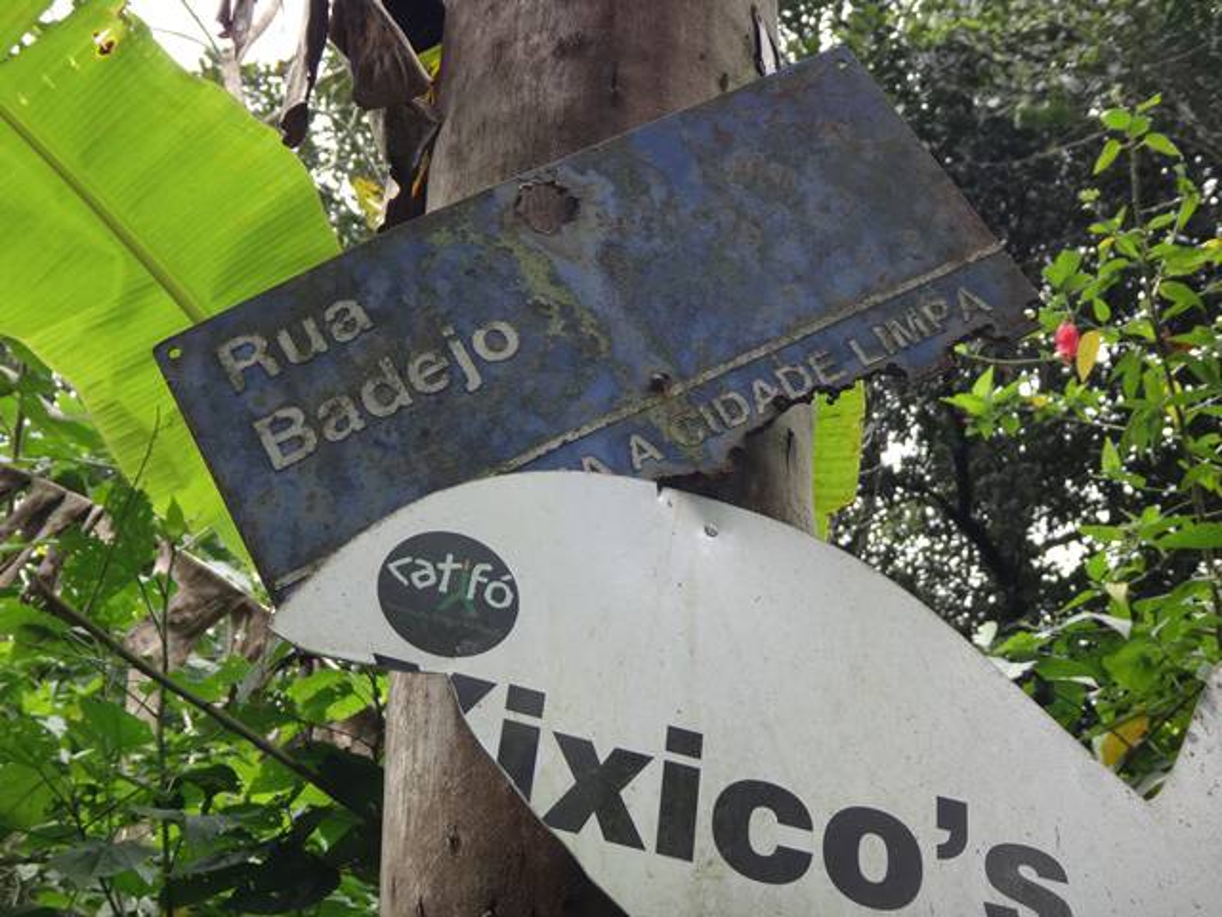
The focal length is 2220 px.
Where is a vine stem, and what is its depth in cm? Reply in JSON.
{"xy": [178, 690], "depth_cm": 156.4}
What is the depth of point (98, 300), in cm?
177.4
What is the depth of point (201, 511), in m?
1.829
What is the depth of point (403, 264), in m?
1.281
